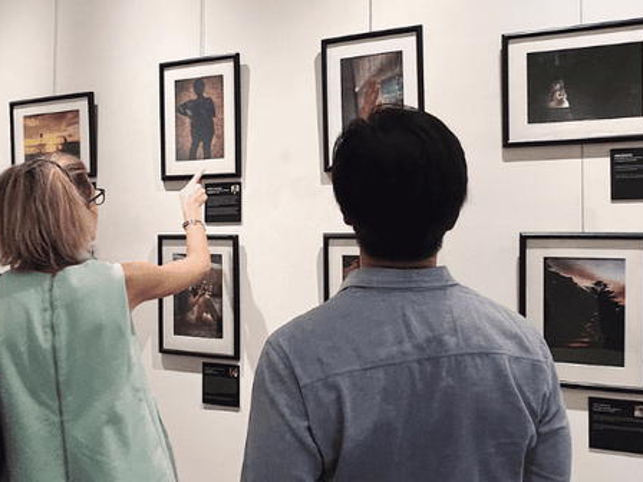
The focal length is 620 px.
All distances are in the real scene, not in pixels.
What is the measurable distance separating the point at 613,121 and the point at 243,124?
118 cm

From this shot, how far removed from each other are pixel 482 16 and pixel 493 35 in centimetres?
7

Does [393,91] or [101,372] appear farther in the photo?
[393,91]

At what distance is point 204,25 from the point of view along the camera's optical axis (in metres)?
2.29

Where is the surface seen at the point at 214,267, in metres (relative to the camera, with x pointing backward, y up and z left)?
(-2.27, -0.10, 0.40)

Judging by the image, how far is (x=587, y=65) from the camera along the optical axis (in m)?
1.86

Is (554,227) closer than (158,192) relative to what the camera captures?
Yes

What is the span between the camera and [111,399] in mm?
1519

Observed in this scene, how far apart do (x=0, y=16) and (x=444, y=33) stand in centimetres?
195

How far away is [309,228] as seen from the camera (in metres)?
2.15

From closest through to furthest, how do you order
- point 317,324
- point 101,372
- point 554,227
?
point 317,324, point 101,372, point 554,227

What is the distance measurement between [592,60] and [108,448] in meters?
1.70

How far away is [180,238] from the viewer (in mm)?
2294

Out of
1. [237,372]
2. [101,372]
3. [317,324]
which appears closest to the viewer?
[317,324]

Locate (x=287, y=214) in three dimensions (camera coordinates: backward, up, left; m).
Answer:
(-2.18, 0.09, 0.12)

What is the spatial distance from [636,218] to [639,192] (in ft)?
0.24

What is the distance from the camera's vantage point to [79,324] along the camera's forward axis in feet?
4.85

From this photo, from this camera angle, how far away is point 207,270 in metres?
1.98

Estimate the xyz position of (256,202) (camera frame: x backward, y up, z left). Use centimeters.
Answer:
(-222, 14, 24)

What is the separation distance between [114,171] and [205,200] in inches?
18.7

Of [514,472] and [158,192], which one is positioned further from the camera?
[158,192]

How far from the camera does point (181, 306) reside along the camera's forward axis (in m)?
2.32

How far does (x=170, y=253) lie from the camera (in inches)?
91.2
